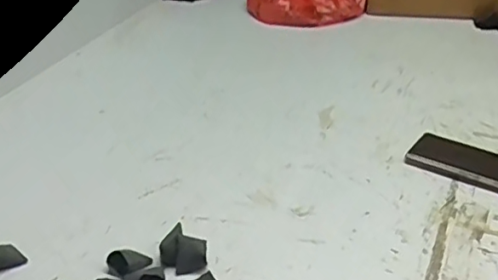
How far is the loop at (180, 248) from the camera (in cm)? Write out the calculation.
Edges: (179, 222), (179, 275)
Physical size ~ 5.9 cm
Size in pixels = 275 - 222 = 53 px
Focal length ~ 570 px
Depth = focal length * physical size / size in pixels = 570 * 5.9 / 53 = 63.5 cm
